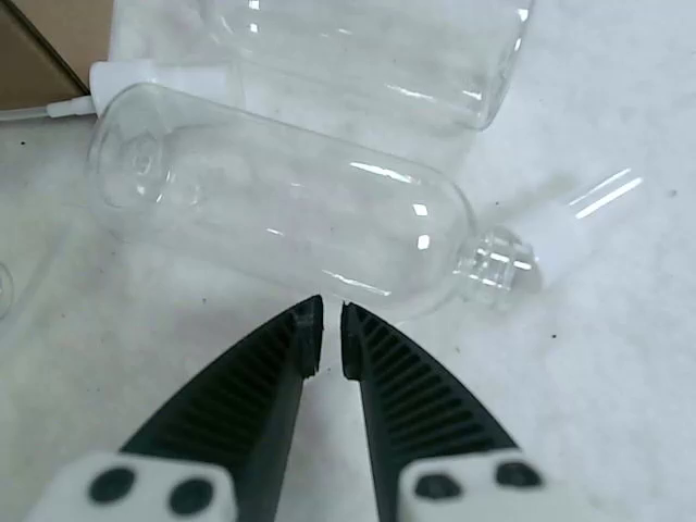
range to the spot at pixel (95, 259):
16 centimetres.
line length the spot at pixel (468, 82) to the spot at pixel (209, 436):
14 centimetres.
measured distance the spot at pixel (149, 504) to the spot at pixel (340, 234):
10 centimetres.
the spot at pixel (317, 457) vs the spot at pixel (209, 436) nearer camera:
The spot at pixel (209, 436).
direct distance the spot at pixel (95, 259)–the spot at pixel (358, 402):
9 centimetres.
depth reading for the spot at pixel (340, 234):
16 centimetres.
